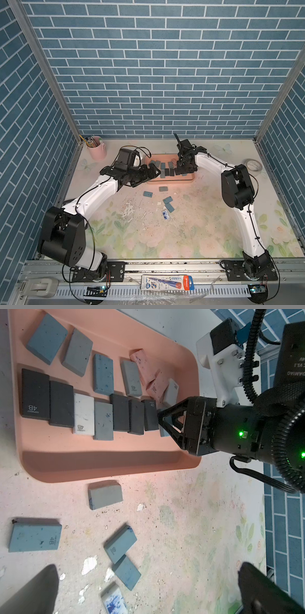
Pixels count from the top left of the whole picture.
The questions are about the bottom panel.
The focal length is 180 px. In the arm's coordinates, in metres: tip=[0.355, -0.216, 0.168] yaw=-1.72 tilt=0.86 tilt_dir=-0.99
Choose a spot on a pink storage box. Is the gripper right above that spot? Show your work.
Pink storage box: at (90, 467)
Where the gripper would land: (59, 515)
Offset right in the image ≈ 0.036 m
Offset up in the image ≈ 0.052 m
Image right, in the arm's axes = (cos(yaw), sin(yaw)) = (cos(-1.72), sin(-1.72)) = (-0.149, -0.989)
Image up, in the arm's axes = (-sin(yaw), cos(yaw)) = (0.989, -0.149)
Move = offset right × image right + offset up × image up = 0.036 × (-0.149, -0.989) + 0.052 × (0.989, -0.149) = (0.046, -0.043) m
New position = tip + move = (0.355, -0.216) + (0.046, -0.043) = (0.401, -0.259) m
Length of the move = √(0.046² + (-0.043)²) = 0.063 m
Lined up (within 0.02 m)? 0.063 ≥ 0.02, so no
